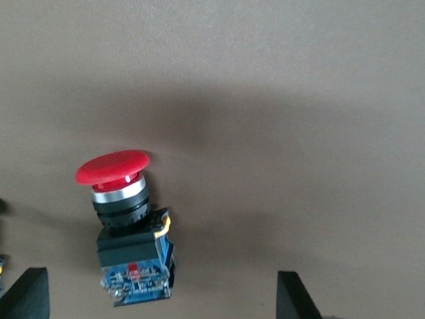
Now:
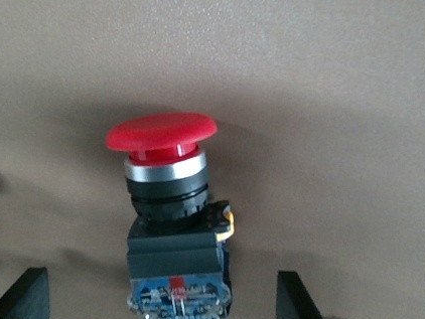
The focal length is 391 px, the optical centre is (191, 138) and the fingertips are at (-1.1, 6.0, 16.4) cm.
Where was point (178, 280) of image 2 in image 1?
[133, 265]
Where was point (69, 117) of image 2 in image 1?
[53, 159]
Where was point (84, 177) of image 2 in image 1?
[67, 200]
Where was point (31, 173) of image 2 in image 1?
[30, 200]
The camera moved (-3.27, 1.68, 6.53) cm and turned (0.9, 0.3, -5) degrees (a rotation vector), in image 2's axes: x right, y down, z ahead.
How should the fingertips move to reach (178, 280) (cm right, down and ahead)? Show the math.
In image 1: (133, 265)
Lens distortion: small
Corrected for the turn = (133, 265) rotated by (-0.9, -0.3, 5) degrees = (119, 266)
Parallax in x = 119 - 178 = -59 px
Pixels from centre = 119 - 191 = -72 px
Depth = (focal length * move right - pixels from centre * move ahead) / parallax = (391 * (-3.27) - (-72) * 6.53) / (-59) = (-1278.57 - (-470.16)) / (-59) = -808.41 / (-59) = 13.7 cm
Right of the camera = (x - centre x) * depth / focal length = (178 - 191) * 13.7 / 391 = -0.5 cm
Down from the camera = (y - centre y) * depth / focal length = (280 - 138) * 13.7 / 391 = 5.0 cm
Offset = (right, down, depth) - fingertips = (-0.5, 5.0, 13.7) - (-1.1, 6.0, 16.4) = (0.6, -1.0, -2.7) cm
Between the fingers? maybe
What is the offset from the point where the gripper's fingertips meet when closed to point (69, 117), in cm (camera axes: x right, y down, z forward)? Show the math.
In image 1: (53, 159)
Lens distortion: small
Corrected for the turn = (53, 159) rotated by (-0.9, -0.3, 5) degrees = (49, 153)
Parallax in y = 153 - 117 = 36 px
Pixels from centre = 153 - 138 = 15 px
Depth = (focal length * move down - pixels from centre * move ahead) / parallax = (391 * 1.68 - 15 * 6.53) / 36 = (656.88 - 97.95) / 36 = 558.93 / 36 = 15.5 cm
Right of the camera = (x - centre x) * depth / focal length = (69 - 191) * 15.5 / 391 = -4.8 cm
Down from the camera = (y - centre y) * depth / focal length = (117 - 138) * 15.5 / 391 = -0.8 cm
Offset = (right, down, depth) - fingertips = (-4.8, -0.8, 15.5) - (-1.1, 6.0, 16.4) = (-3.7, -6.8, -0.9) cm
Between the fingers? no
